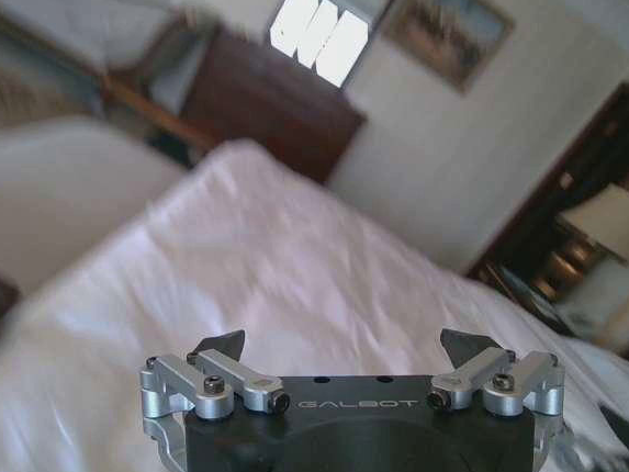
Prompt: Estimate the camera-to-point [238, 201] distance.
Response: 1.12 m

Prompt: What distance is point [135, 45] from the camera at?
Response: 2.64 m

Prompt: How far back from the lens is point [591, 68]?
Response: 3.28 m

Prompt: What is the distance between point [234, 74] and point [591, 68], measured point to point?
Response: 2.70 m

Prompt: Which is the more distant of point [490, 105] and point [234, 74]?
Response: Point [490, 105]

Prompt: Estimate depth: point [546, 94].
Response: 3.36 m

